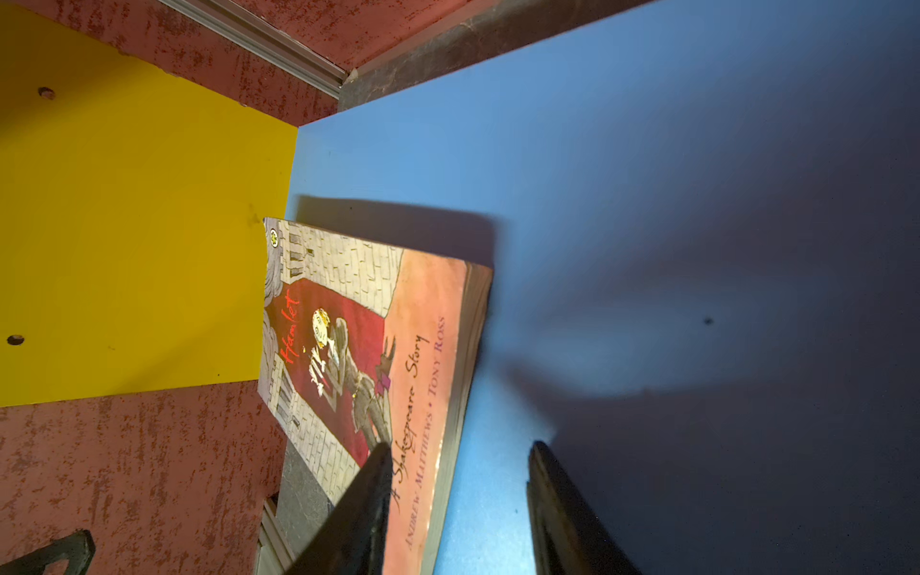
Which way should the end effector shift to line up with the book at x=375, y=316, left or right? Left
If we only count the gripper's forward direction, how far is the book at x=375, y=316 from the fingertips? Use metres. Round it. 0.06 m
